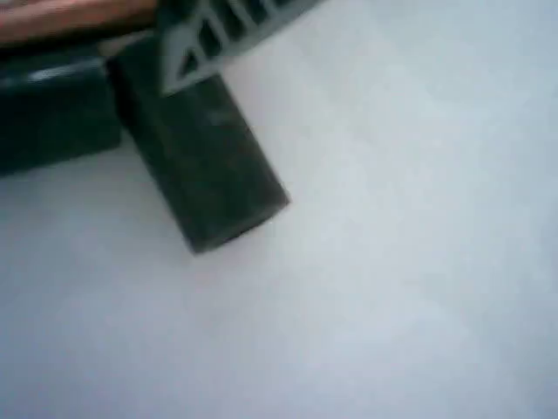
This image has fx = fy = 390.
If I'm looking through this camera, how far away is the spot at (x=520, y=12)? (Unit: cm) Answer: I'd estimate 16.9 cm.
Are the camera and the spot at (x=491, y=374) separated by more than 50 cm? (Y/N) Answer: N
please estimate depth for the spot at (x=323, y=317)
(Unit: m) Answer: It's roughly 0.189 m from the lens.
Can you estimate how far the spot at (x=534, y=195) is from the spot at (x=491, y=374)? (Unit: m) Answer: 0.090 m or so.
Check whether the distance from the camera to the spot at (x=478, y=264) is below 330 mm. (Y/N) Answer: Y
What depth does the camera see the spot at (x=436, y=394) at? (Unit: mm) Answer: Close to 197 mm.
